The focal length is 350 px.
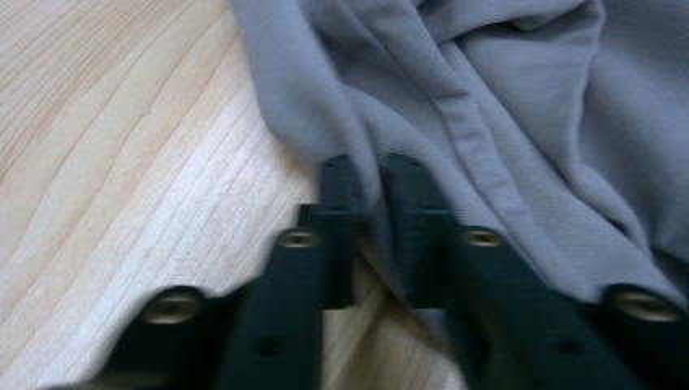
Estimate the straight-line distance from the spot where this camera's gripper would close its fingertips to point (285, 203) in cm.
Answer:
2.6

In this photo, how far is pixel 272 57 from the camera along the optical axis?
0.11m

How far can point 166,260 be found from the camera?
0.374 feet

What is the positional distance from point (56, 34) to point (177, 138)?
0.07m

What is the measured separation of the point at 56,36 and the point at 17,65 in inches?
0.74

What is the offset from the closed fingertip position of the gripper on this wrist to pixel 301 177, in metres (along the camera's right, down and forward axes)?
(-0.019, -0.001, 0.010)

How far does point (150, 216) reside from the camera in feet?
0.39

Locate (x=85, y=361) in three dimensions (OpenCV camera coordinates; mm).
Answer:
(-75, 48, 101)

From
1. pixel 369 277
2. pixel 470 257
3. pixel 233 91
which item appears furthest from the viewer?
pixel 233 91

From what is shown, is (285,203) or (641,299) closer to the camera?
(641,299)

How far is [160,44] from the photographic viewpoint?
5.81 inches

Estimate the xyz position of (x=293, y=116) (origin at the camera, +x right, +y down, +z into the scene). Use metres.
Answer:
(-0.015, -0.024, 0.106)

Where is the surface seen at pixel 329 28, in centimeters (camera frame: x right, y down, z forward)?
(-0.5, -5.7, 12.0)

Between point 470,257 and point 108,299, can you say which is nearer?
point 470,257

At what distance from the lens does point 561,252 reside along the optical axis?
100 millimetres

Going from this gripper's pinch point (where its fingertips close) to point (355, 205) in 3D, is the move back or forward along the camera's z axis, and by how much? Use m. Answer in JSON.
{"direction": "back", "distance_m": 0.023}

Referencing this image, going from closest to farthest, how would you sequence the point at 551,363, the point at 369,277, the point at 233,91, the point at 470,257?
1. the point at 551,363
2. the point at 470,257
3. the point at 369,277
4. the point at 233,91

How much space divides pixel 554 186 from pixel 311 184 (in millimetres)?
76

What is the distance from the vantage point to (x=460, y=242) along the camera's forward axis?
72mm

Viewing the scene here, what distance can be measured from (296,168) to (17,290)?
0.09m

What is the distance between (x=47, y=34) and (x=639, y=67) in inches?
9.09

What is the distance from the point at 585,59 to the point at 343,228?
115 millimetres

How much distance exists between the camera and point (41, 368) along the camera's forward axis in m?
0.10

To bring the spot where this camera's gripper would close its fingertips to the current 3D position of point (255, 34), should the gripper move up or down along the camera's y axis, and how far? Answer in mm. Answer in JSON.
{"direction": "up", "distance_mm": 46}

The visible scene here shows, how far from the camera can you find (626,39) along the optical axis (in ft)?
0.42

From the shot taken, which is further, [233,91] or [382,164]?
[233,91]

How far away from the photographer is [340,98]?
0.10 metres
